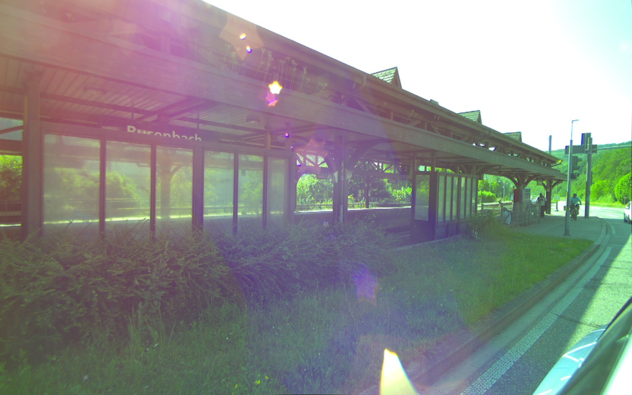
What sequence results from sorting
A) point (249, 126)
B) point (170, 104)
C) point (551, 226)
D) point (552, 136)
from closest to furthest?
point (170, 104) < point (249, 126) < point (551, 226) < point (552, 136)

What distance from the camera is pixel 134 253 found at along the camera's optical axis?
1017 centimetres

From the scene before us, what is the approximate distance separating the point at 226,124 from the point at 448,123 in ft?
44.6

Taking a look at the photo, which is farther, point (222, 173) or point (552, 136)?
point (552, 136)

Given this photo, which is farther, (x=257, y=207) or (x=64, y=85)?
(x=257, y=207)

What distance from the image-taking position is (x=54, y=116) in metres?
5.88

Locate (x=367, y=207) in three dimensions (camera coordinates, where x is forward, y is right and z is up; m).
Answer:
(33.06, 5.63, -1.31)

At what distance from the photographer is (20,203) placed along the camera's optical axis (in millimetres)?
16152

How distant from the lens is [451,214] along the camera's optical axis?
11.4m

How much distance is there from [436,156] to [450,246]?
16.2ft

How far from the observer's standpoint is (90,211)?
17.4m

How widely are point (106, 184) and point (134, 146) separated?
0.57 metres

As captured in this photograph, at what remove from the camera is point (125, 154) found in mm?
4226

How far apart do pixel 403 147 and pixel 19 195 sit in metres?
19.1

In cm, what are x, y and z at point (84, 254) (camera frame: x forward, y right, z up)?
(930, -646, -166)

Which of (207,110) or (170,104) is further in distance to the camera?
(207,110)

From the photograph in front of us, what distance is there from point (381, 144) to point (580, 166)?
9682 millimetres

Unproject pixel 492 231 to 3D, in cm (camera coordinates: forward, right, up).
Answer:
(1123, 621, -124)

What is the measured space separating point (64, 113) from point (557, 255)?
10491mm

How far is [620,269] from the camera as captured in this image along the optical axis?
689cm

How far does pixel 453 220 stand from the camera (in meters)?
11.4

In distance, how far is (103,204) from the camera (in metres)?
4.04

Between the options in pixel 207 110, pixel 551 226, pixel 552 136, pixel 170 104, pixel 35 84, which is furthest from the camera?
pixel 552 136
